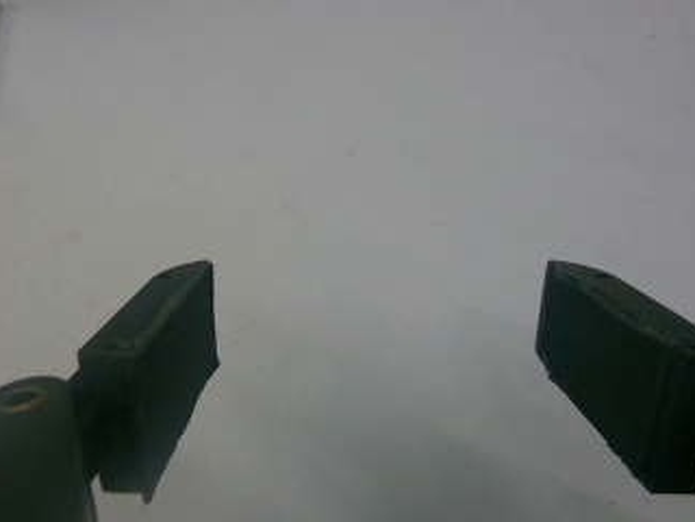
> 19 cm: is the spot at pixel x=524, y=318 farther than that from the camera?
no
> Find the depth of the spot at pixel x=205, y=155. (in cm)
approx. 21.6 cm
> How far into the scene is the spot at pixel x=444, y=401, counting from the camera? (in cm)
approx. 12.8 cm
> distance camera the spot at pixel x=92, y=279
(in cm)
approx. 16.8 cm
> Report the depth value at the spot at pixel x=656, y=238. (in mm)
approx. 162 mm
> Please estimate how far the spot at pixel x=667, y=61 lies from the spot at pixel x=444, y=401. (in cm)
approx. 22.3 cm
